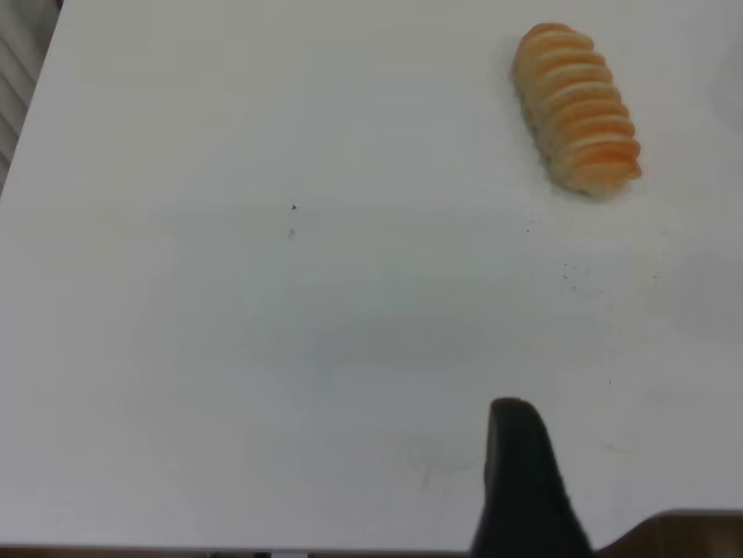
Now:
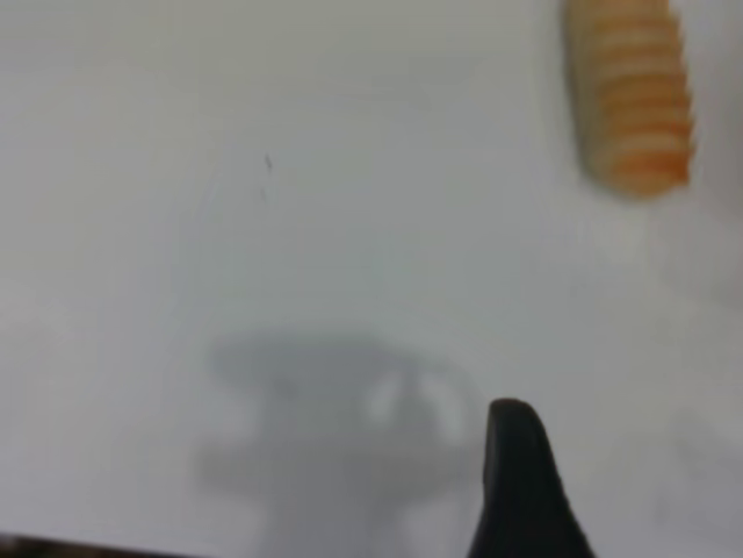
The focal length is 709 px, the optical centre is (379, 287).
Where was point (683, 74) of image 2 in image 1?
[615, 95]
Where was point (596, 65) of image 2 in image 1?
[544, 98]
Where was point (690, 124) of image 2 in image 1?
[630, 128]
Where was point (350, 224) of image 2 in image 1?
[362, 245]
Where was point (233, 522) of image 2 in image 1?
[284, 508]
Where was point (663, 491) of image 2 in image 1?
[687, 430]
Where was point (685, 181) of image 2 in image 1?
[638, 172]
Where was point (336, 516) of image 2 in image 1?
[381, 491]
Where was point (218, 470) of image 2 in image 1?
[266, 461]
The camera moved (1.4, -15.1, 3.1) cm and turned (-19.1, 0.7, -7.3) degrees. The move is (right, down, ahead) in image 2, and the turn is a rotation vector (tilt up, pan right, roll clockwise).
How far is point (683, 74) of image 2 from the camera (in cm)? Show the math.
Same point in image 1: (615, 95)
Lens distortion: small
Without the rotation = (615, 95) rotated by (19.1, -0.7, 7.3) degrees = (684, -154)
Parallax in y = -154 − 74 = -228 px
Pixels from centre = -154 − 287 = -441 px
Depth = (focal length × move down − pixels from centre × move ahead) / parallax = (709 × (-15.1) − (-441) × 3.1) / (-228) = (-10705.9 − (-1367.1)) / (-228) = -9338.8 / (-228) = 41.0 cm
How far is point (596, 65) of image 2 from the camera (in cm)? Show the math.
Same point in image 1: (544, 98)
Lens distortion: small
Without the rotation = (544, 98) rotated by (19.1, -0.7, 7.3) degrees = (603, -162)
Parallax in y = -162 − 65 = -227 px
Pixels from centre = -162 − 287 = -449 px
Depth = (focal length × move down − pixels from centre × move ahead) / parallax = (709 × (-15.1) − (-449) × 3.1) / (-227) = (-10705.9 − (-1391.9)) / (-227) = -9314 / (-227) = 41.0 cm
